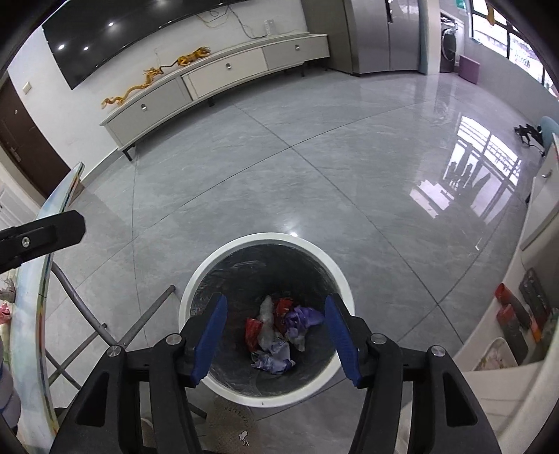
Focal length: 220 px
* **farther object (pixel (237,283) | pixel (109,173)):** pixel (109,173)
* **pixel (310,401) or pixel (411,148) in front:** pixel (310,401)
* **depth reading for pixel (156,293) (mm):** 639
